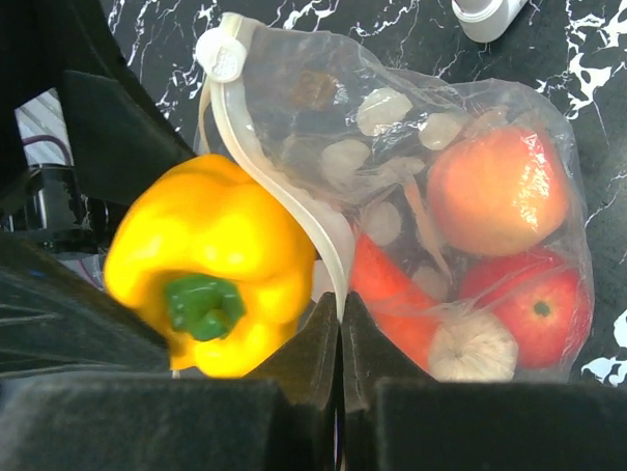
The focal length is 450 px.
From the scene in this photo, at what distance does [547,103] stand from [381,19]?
0.155 m

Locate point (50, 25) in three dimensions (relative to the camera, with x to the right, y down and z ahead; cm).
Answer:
(-9.8, -7.9, 17.6)

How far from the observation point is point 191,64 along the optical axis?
1.603ft

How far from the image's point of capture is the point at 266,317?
0.141m

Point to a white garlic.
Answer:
[471,347]

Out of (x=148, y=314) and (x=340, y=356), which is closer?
(x=340, y=356)

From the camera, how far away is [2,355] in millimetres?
145

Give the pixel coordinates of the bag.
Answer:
(393, 144)

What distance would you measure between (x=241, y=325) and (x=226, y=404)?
0.114 m

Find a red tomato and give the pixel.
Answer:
(533,305)

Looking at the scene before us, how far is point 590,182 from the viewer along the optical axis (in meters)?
0.292

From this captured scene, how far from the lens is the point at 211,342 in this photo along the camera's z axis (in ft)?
0.485

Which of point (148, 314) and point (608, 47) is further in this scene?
point (608, 47)

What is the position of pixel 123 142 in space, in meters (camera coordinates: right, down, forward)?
(-0.082, -0.040, 0.201)

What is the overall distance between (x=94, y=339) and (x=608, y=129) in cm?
31.9

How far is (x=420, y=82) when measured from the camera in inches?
13.86

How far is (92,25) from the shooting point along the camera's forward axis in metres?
0.181

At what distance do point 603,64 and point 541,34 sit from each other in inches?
1.88

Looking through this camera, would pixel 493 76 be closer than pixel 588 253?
No

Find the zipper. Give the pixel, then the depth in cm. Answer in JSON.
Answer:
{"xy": [280, 196], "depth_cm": 13.3}

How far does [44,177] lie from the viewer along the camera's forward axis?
0.407 m
